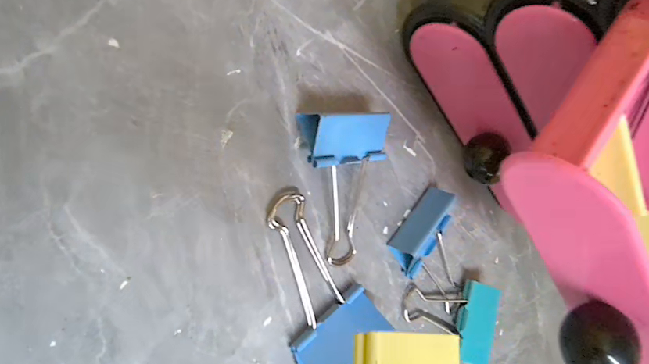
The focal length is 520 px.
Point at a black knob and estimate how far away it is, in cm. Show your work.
Pixel: (597, 334)
Opposite edges: (563, 357), (637, 332)
Span in pixels = sqrt((637 - 563)^2 + (357 - 332)^2) = 78 px
Physical span: about 2.9 cm
Depth = focal length * physical span / span in pixels = 520 * 2.9 / 78 = 19.3 cm
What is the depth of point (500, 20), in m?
0.261
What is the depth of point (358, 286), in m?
0.291
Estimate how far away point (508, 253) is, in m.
0.410
